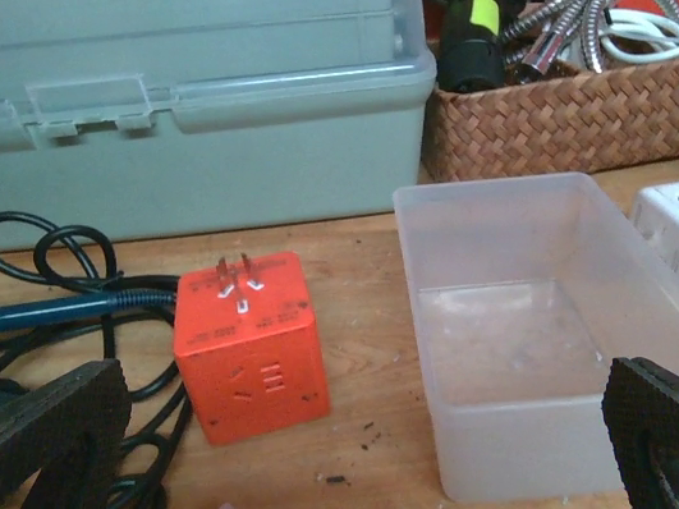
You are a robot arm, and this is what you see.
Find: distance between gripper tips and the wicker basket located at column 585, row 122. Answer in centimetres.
33.9
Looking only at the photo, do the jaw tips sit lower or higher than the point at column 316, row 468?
higher
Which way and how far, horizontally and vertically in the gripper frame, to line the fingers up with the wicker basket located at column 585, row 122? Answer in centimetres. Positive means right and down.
(16.4, 3.1)
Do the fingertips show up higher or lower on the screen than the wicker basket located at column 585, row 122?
lower
